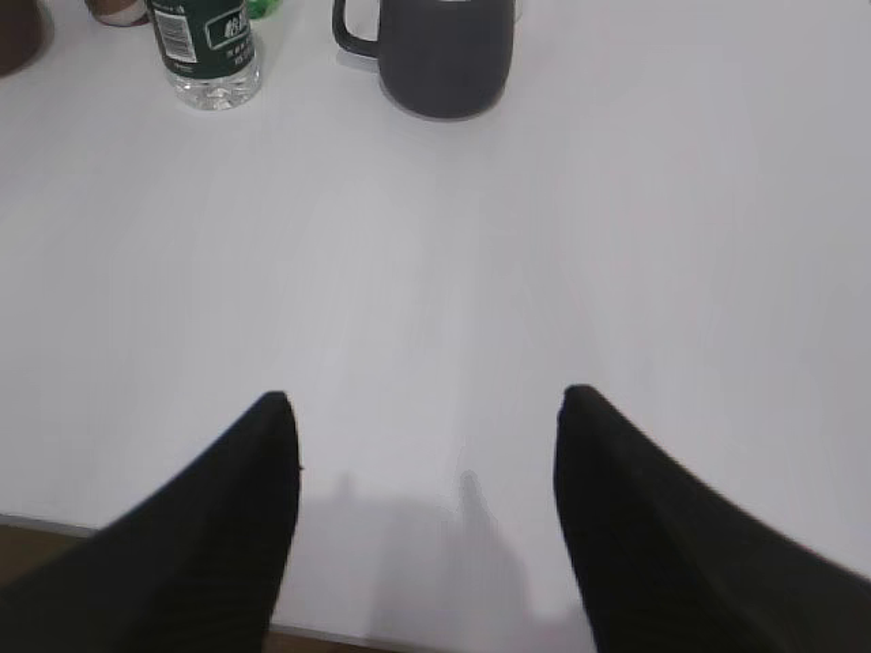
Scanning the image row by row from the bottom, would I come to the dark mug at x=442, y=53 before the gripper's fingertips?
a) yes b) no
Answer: b
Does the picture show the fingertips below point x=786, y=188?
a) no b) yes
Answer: b
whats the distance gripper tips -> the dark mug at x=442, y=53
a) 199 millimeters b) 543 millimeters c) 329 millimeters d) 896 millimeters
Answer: c
